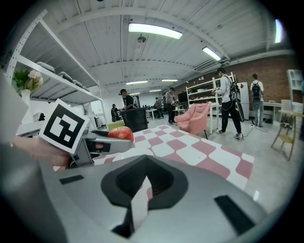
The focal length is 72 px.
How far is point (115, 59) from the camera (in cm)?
200.5
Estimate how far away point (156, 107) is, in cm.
547.0
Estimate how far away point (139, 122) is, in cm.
157.8
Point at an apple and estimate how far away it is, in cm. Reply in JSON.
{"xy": [121, 133], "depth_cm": 19.3}
